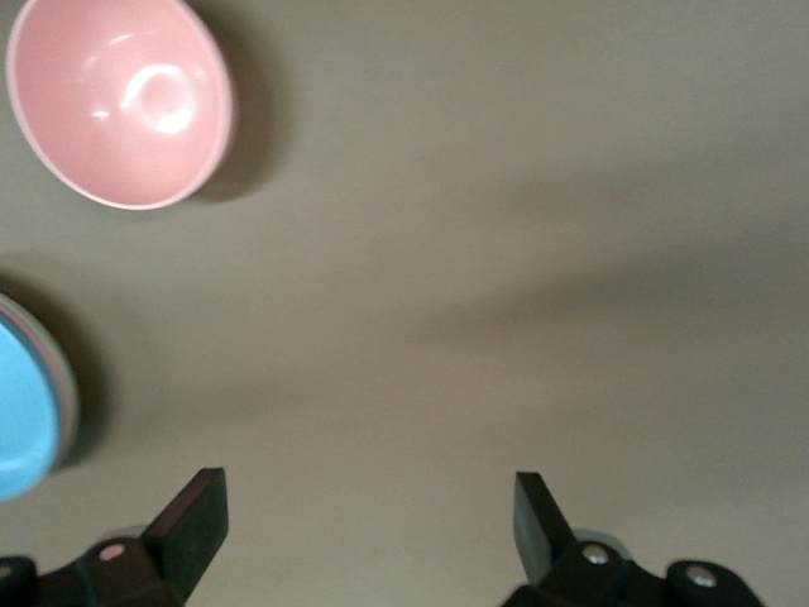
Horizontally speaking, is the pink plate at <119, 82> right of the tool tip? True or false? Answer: False.
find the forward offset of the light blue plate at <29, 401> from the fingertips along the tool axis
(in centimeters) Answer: 22.2cm.
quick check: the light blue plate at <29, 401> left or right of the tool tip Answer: Left.
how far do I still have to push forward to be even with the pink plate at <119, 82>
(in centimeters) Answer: 20.7cm.
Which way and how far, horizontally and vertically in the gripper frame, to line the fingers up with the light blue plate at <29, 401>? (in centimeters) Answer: 28.9cm left, 4.2cm down.
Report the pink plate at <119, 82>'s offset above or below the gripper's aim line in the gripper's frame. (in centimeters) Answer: 19.6cm up.
